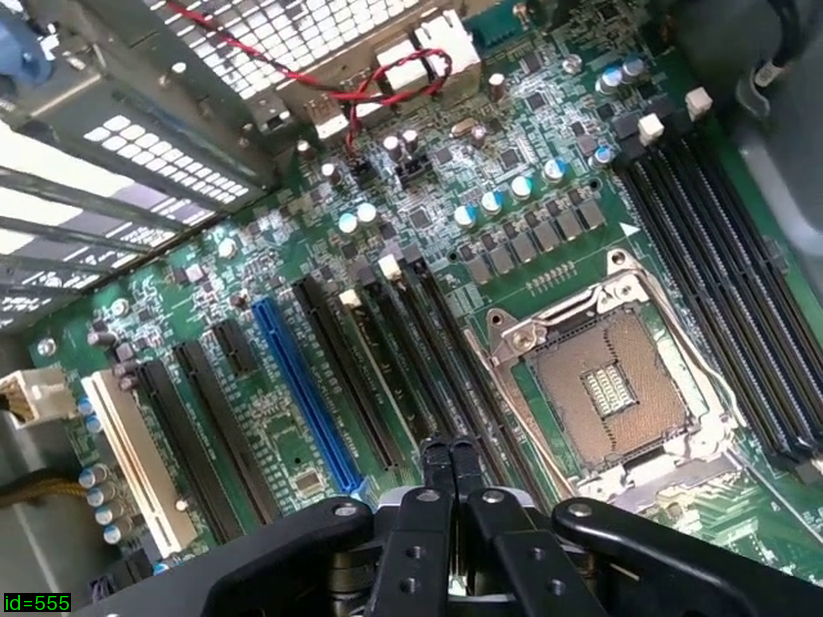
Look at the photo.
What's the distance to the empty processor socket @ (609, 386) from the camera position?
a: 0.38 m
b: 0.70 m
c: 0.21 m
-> c: 0.21 m
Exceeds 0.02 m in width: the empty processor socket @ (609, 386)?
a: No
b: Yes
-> b: Yes
